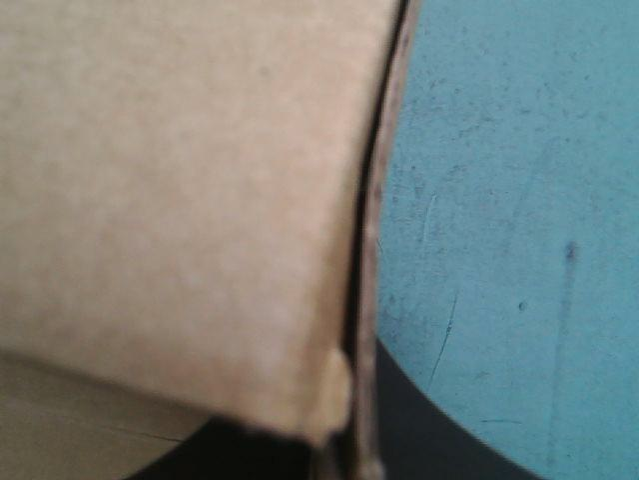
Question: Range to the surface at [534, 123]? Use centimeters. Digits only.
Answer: 26

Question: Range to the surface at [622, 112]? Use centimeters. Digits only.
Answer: 26

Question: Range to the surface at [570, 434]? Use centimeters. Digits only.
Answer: 23

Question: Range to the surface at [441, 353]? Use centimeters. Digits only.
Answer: 24

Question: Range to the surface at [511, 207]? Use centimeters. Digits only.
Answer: 25

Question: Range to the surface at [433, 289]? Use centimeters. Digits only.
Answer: 24

